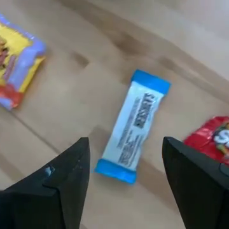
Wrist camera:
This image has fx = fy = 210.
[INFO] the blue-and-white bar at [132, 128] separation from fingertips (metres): 0.061
